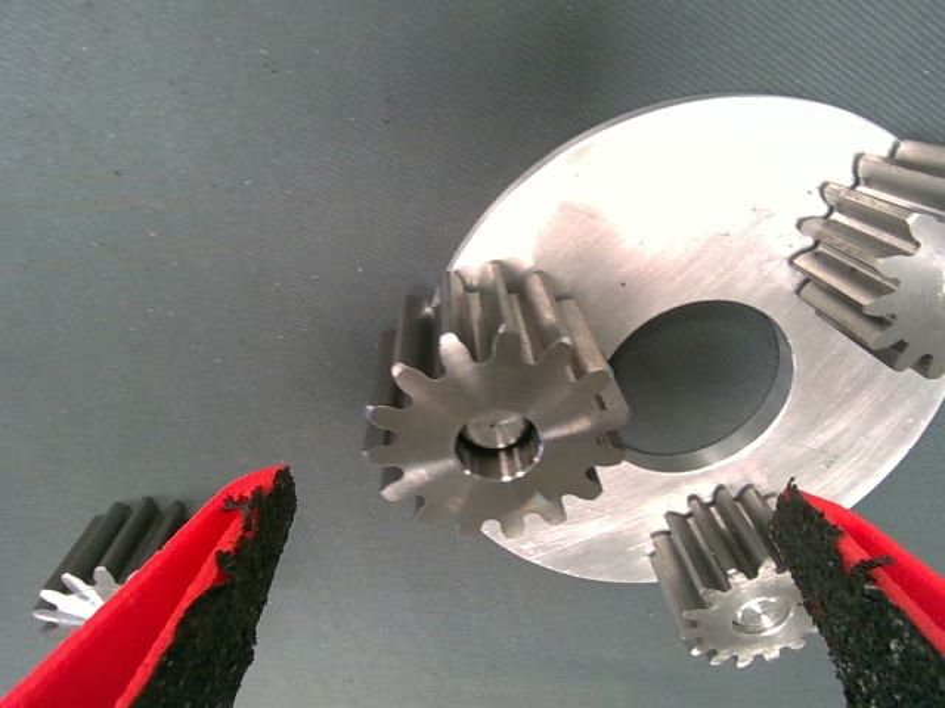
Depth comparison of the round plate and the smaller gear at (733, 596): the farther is the smaller gear.
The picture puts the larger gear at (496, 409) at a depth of ten centimetres.
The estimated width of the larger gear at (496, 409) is five centimetres.
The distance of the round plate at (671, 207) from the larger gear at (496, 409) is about six centimetres.
